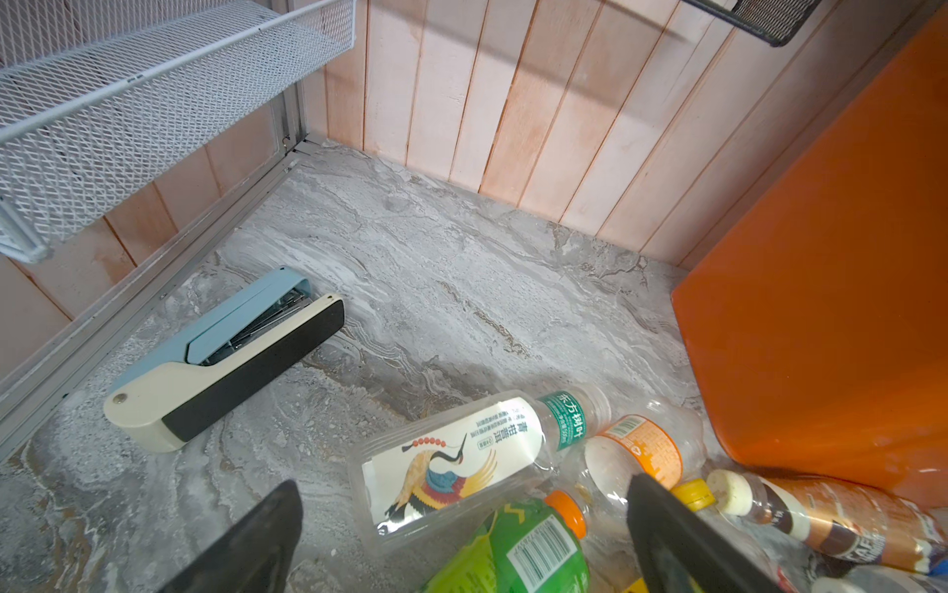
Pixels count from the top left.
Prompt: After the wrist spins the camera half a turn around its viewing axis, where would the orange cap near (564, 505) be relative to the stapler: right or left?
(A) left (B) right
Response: A

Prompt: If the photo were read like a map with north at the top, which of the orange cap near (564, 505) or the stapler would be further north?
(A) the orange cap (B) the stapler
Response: B

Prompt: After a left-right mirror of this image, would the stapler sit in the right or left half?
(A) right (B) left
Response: A

